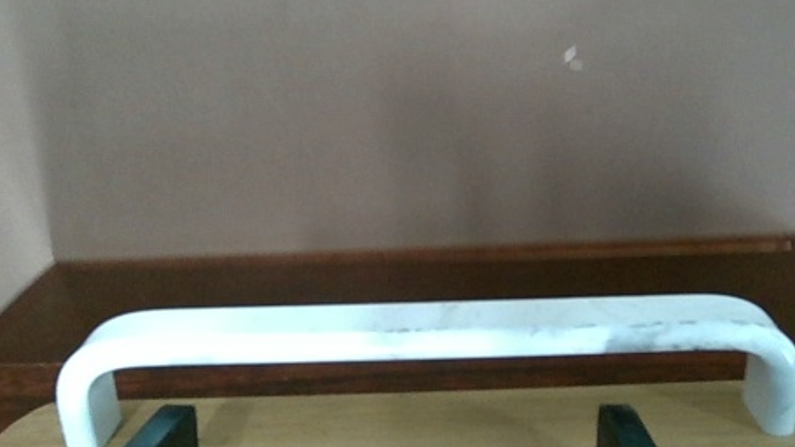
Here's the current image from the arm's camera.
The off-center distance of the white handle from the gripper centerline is 0.04 metres right.
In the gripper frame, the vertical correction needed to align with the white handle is 0.03 metres up.
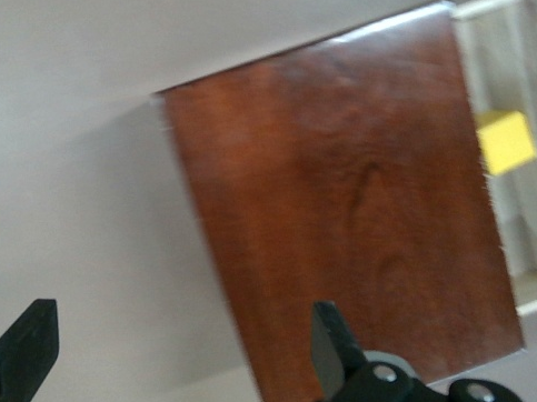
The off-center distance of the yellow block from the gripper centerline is 0.30 metres right.
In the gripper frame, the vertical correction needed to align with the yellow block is 0.07 metres up.
